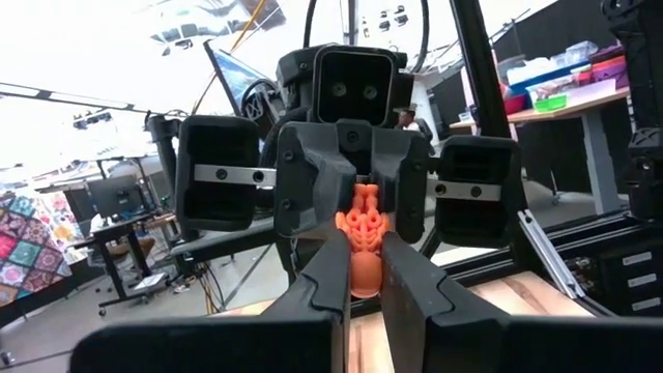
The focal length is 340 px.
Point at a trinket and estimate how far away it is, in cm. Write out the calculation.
Position in the image: (362, 244)
Edge pixels: (354, 186), (378, 293)
Apparent size = sqrt((378 - 354)^2 + (293 - 186)^2) = 110 px
Real size ≈ 3.5 cm
Distance from the camera = focal length * real size / apparent size = 340 * 3.5 / 110 = 10.8 cm
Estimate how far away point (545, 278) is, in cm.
53.7
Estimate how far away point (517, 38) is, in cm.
310.1
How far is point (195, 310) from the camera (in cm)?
311.3
